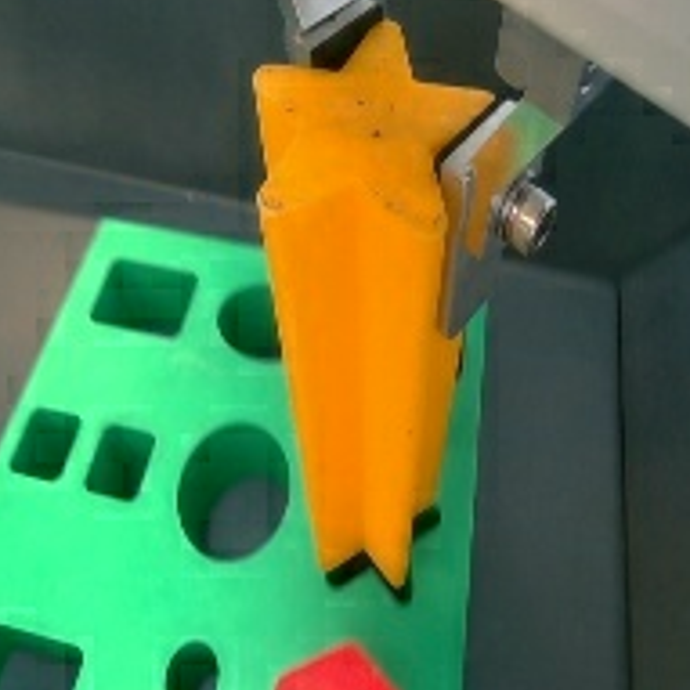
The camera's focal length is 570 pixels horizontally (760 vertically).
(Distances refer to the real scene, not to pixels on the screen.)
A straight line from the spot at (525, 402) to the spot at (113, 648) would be 9.5 inches long.
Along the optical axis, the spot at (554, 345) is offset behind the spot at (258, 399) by 2.7 inches.
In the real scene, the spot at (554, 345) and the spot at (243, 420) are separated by 7.9 inches, point to point.
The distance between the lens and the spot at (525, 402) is 13.4 inches.
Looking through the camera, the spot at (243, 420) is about 11.2 inches away.
